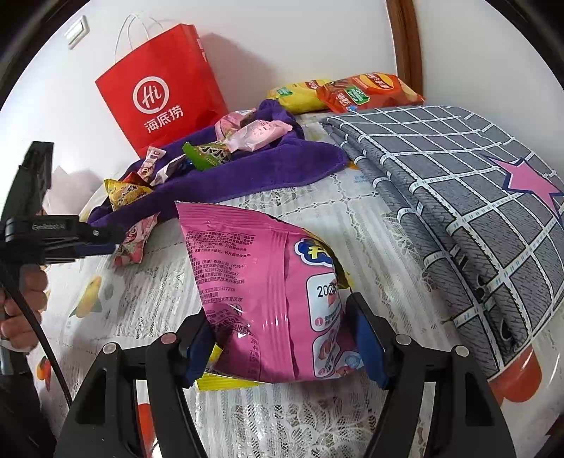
Q: what depth is the surface at (114, 280) at
A rough figure will do. Answer in a sentence.
A: The z-distance from the camera to the surface at (114, 280) is 0.19 meters.
Q: I'm trying to tell which is farther from the camera, the surface at (383, 169) or the surface at (422, 113). Answer in a sentence.
A: Between the surface at (422, 113) and the surface at (383, 169), the one that lies farther from the camera is the surface at (422, 113).
Q: What distance separates the surface at (183, 297) from the camera? A rough figure will do. Answer in a sentence.
A: The surface at (183, 297) appears at a camera distance of 0.15 meters.
Q: Please report the distance between the lens and the surface at (165, 264). A rough figure will do. Answer in a sentence.
A: The range from the camera to the surface at (165, 264) is 0.18 meters.
